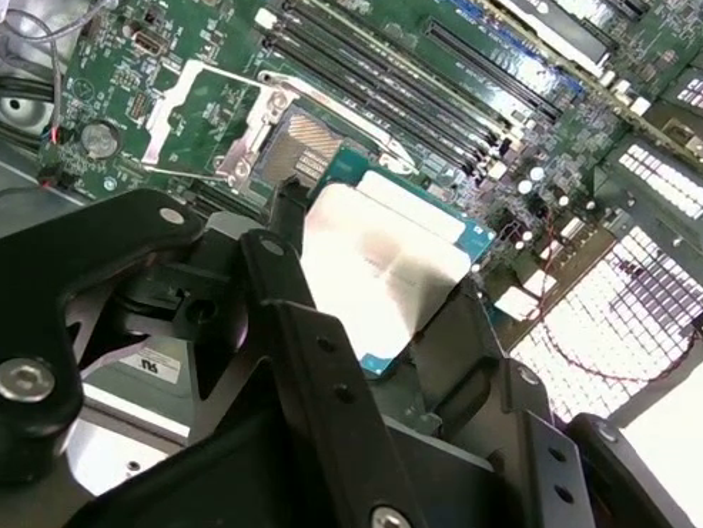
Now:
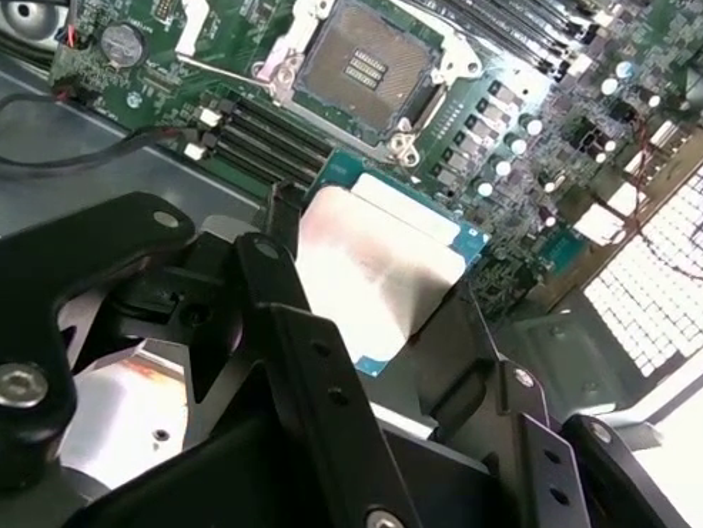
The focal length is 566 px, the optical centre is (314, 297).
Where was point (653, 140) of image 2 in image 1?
[564, 233]
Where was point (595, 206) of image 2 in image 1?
[512, 288]
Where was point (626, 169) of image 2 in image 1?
[542, 255]
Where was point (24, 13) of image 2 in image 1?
[15, 106]
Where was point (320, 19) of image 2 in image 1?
[272, 124]
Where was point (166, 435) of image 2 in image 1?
[137, 466]
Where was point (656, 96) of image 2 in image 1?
[565, 196]
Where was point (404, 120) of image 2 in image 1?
hidden
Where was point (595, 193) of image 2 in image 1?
[515, 274]
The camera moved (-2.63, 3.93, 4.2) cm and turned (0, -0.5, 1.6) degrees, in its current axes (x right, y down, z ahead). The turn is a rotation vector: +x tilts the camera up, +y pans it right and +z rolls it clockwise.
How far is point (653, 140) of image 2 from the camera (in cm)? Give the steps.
Match in image 1: (564, 233)
Lens distortion: small
Without the rotation = (564, 233) rotated by (0, 0.5, -1.6) degrees = (568, 226)
Parallax in y = 226 - 140 = 86 px
Pixels from centre = 226 - 297 = -71 px
Depth = (focal length * move down - pixels from centre * move ahead) / parallax = (566 * 3.93 - (-71) * 4.2) / 86 = (2224.38 - (-298.2)) / 86 = 2522.58 / 86 = 29.3 cm
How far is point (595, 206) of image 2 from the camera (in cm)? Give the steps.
Match in image 1: (512, 288)
Lens distortion: small
Without the rotation = (512, 288) rotated by (0, 0.5, -1.6) degrees = (517, 282)
Parallax in x = 517 - 595 = -78 px
Pixels from centre = 517 - 314 = 203 px
Depth = (focal length * move right - pixels from centre * move ahead) / parallax = (566 * (-2.63) - 203 * 4.2) / (-78) = (-1488.58 - 852.6) / (-78) = -2341.18 / (-78) = 30.0 cm
